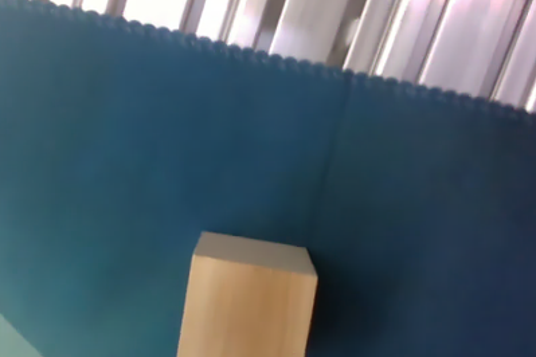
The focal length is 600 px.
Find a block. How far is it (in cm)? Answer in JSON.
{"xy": [254, 278], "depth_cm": 28.4}
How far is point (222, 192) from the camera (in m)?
0.339
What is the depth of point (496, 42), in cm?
32.0
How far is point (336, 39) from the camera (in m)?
0.324
